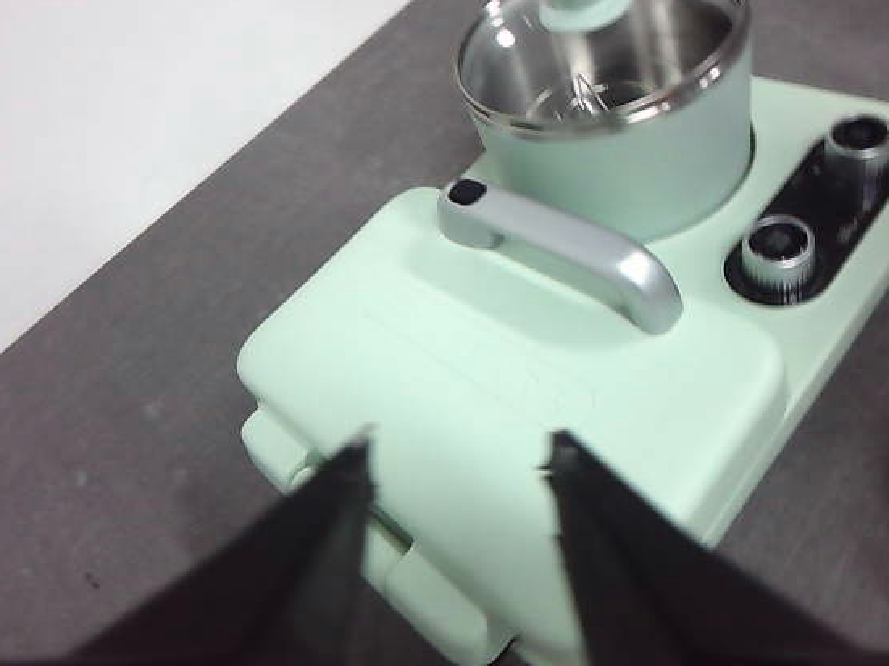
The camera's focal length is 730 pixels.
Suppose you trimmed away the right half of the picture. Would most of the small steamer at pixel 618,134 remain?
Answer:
No.
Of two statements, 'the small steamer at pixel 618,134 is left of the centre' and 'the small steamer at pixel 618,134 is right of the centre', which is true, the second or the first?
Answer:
The second.
